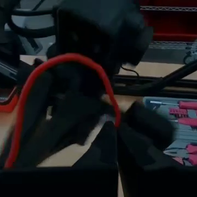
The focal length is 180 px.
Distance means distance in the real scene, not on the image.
| distance between the spot at (100, 145) and the spot at (116, 44) | 83 millimetres. |
| the spot at (109, 37) observed depth | 123 millimetres. |
| estimated depth of the spot at (187, 115) | 457 millimetres. |
| the spot at (121, 18) distance to camera | 118 millimetres. |
| the spot at (100, 145) distance from viewpoint | 73 millimetres. |
